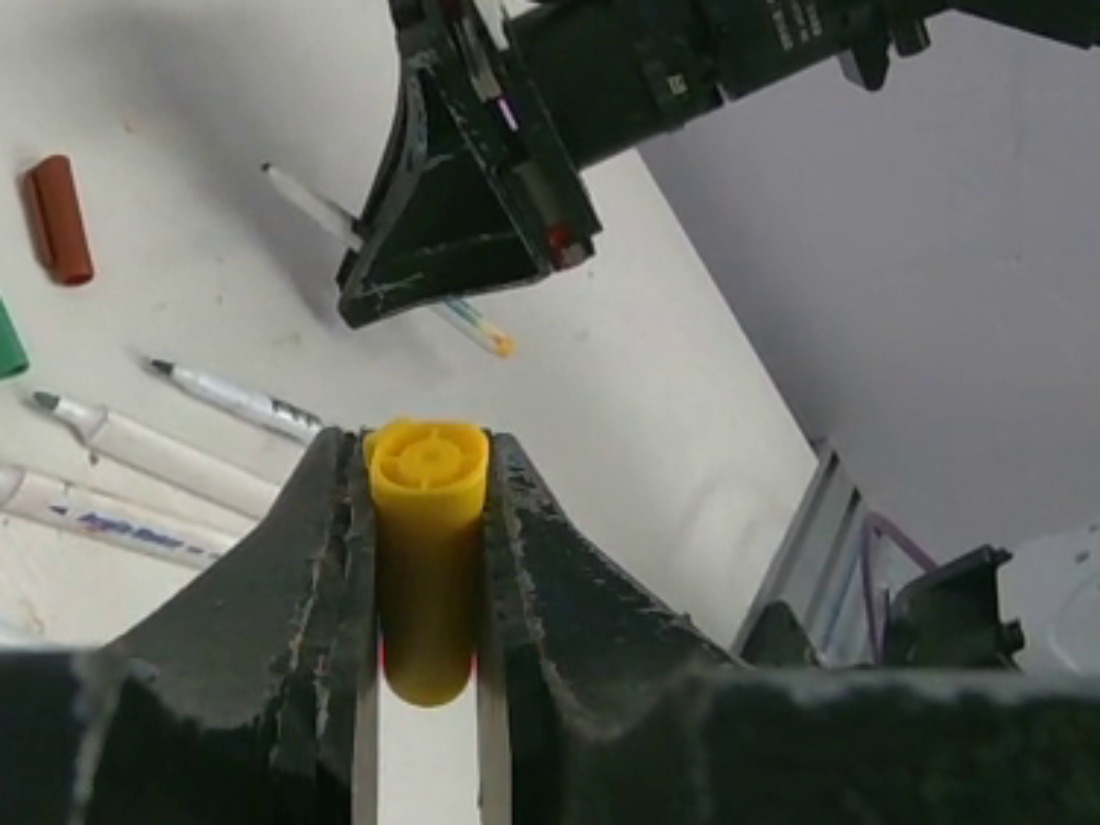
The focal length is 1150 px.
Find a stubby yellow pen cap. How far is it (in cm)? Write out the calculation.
Position in the image: (425, 589)
Edges: (427, 422), (427, 706)
Size in the image = 706 - 422 = 284 px
Physical size ~ 3.1 cm
Distance from the camera = focal length * physical size / size in the image = 1150 * 3.1 / 284 = 12.6 cm
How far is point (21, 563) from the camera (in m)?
0.302
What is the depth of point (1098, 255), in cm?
68.4
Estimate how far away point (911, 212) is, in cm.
72.7
